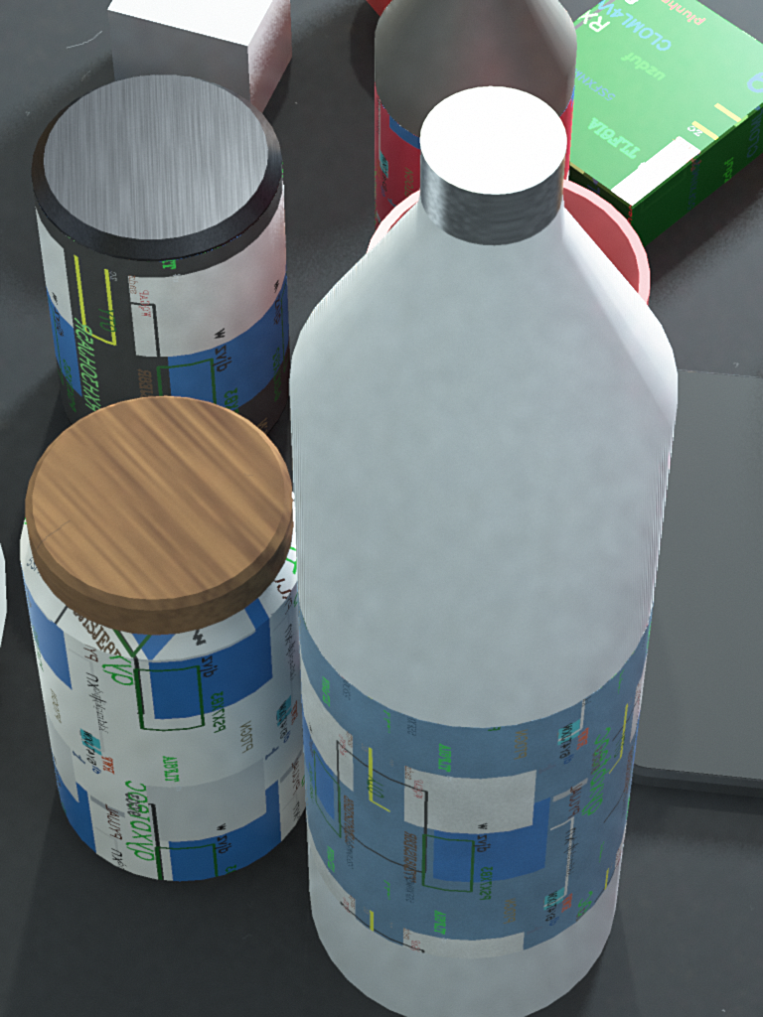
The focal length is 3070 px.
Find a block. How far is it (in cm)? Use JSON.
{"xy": [205, 42], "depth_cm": 103.2}
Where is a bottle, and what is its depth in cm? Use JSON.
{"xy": [476, 576], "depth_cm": 68.2}
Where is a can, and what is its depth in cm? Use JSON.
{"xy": [165, 247], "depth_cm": 88.5}
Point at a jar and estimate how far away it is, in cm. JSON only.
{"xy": [168, 635], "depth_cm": 78.5}
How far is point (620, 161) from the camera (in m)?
1.01
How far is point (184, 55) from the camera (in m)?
1.04
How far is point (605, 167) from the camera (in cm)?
101.3
